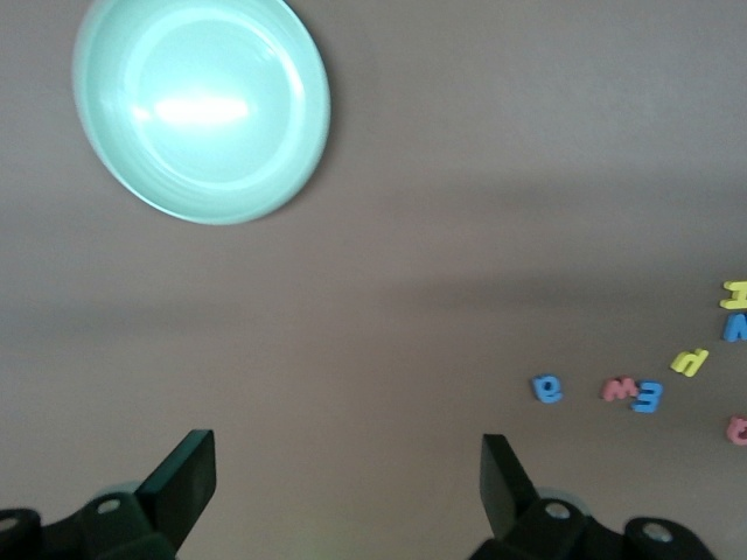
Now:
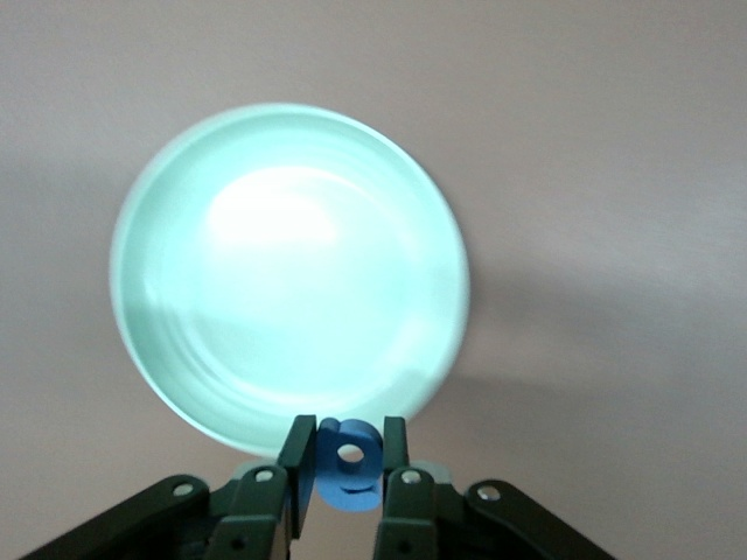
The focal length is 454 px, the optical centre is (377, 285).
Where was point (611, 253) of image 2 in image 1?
[423, 27]
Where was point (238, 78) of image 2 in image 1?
out of view
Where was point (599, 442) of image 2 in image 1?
[449, 167]
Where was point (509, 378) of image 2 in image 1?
[377, 136]
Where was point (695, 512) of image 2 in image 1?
[523, 200]
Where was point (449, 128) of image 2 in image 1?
out of view
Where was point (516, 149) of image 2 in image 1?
out of view
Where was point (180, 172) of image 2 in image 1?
[105, 35]
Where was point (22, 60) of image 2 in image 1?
out of view
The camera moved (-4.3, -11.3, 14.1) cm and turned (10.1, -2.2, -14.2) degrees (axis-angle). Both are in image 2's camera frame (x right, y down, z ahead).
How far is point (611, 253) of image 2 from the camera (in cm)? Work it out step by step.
Match in image 1: (423, 27)
Lens distortion: small
With the camera's turn undone = (423, 27) rotated by (-10.1, 2.2, 14.2) degrees = (485, 141)
Shift in x = 485 - 611 = -126 px
Pixels from centre = 485 - 377 = 108 px
Depth = (focal length · move right - pixels from centre · move ahead) / shift = (454 · (-4.3) - 108 · 14.1) / (-126) = (-1952.2 - 1522.8) / (-126) = -3475 / (-126) = 27.6 cm
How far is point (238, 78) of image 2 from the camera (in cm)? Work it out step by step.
Match in image 1: out of view, so can't triangulate
Depth by eye ≈ 26.6 cm
